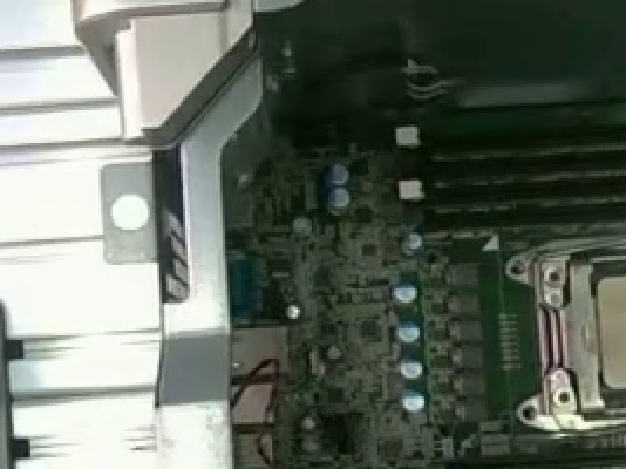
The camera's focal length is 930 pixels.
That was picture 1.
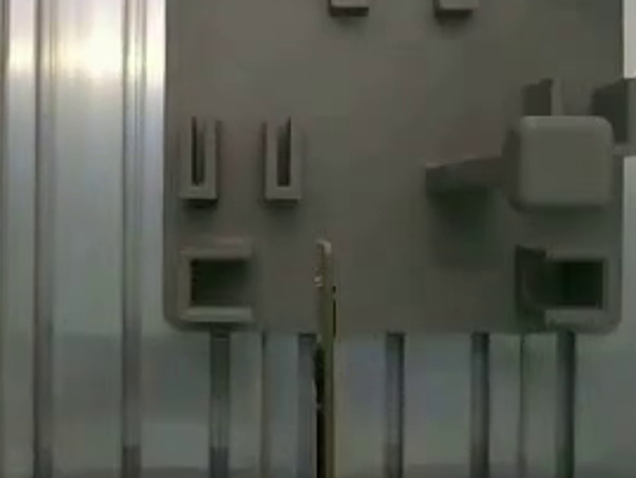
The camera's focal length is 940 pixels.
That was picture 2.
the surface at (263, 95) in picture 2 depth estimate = 41.7 cm
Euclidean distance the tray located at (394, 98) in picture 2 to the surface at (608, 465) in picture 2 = 19.5 cm
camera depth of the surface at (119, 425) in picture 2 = 42.2 cm
